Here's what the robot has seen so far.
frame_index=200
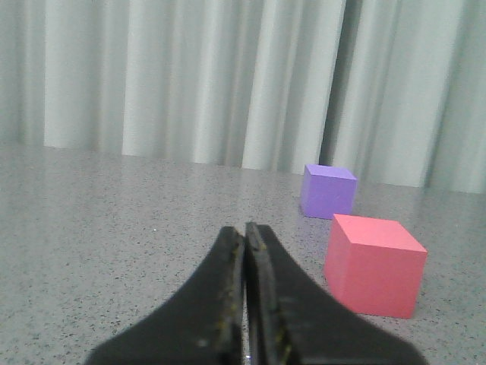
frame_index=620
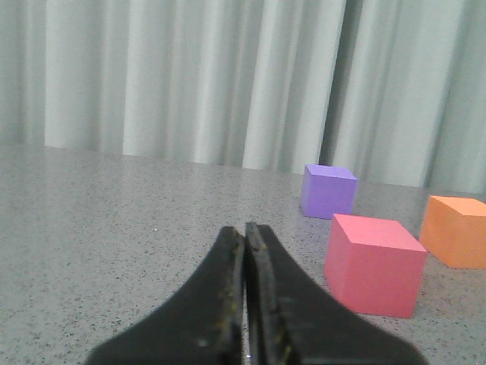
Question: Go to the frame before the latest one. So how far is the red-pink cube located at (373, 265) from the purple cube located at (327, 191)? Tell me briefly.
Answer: Best guess: 20.3 centimetres.

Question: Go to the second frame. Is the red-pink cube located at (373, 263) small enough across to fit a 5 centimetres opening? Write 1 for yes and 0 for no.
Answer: 0

